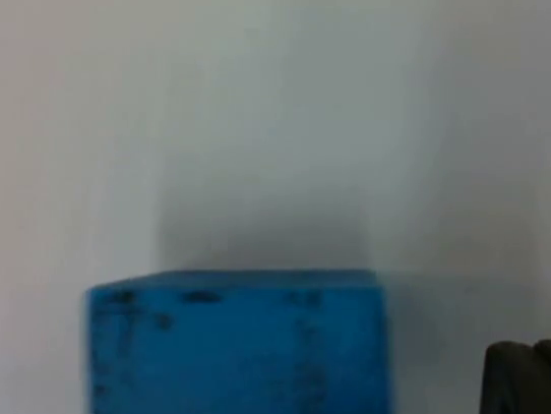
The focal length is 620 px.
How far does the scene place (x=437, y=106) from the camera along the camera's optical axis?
6.15 inches

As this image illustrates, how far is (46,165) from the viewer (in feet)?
0.552

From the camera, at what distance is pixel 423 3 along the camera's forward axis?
0.159m

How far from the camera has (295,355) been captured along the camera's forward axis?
0.104 metres

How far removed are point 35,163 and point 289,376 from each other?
0.332ft

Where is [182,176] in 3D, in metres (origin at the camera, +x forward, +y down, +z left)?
(0.163, -0.008, 0.024)

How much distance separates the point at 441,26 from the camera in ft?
0.518

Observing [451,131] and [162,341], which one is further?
[451,131]

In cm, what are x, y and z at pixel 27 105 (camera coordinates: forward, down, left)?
(17.0, -2.7, 6.6)

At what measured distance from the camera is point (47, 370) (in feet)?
0.537

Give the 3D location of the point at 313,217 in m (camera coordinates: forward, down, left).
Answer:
(0.158, 0.003, -0.010)

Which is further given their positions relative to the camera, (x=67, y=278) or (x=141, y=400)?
(x=67, y=278)

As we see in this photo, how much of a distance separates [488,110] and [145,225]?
0.303 ft

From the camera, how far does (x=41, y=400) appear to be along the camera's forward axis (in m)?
0.163

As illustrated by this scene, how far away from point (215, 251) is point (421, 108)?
0.211 feet

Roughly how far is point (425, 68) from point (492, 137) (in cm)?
2.4

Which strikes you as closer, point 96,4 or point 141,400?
point 141,400

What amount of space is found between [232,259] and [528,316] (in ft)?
0.244

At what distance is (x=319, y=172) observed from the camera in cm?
15.9

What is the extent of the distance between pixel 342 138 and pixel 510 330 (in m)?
0.063

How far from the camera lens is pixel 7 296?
0.166 metres
